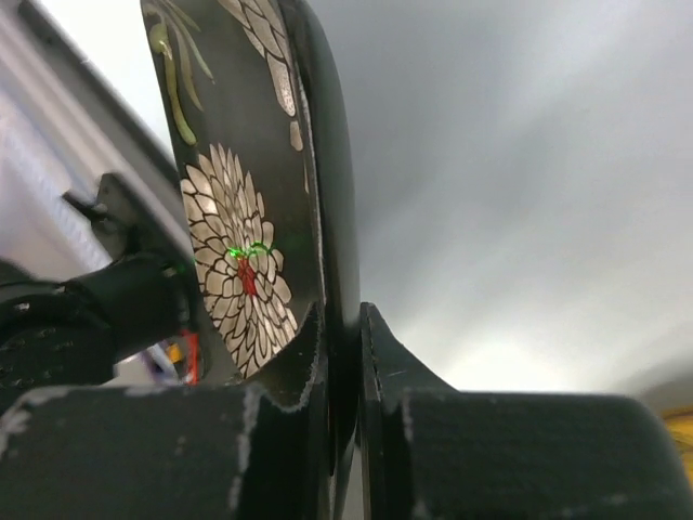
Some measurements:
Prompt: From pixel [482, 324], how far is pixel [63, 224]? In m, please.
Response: 0.399

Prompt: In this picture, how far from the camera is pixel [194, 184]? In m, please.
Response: 0.216

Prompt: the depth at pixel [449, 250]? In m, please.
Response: 0.196

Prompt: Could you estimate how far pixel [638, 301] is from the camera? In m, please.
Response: 0.161

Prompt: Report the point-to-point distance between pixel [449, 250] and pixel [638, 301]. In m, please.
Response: 0.076

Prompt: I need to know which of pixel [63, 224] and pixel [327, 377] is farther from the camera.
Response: pixel [63, 224]

